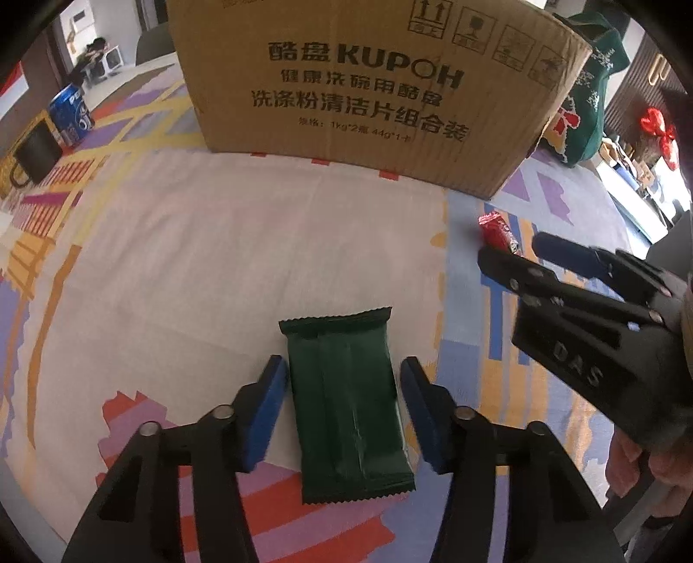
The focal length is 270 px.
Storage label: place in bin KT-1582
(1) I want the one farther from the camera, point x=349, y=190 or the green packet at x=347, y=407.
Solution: point x=349, y=190
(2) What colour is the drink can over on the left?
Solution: Mostly blue
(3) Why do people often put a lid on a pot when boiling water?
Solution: A lid traps heat, so the water boils faster.
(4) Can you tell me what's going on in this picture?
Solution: A black gripper is poised around a sealed packet on a colourful patterned tablecloth, with a cardboard box, a can and a mug further back.
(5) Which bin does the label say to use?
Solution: KT-1582
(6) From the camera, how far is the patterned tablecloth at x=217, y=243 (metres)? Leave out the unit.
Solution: 0.148
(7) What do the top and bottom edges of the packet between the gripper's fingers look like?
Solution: Crimped, with zigzag edges
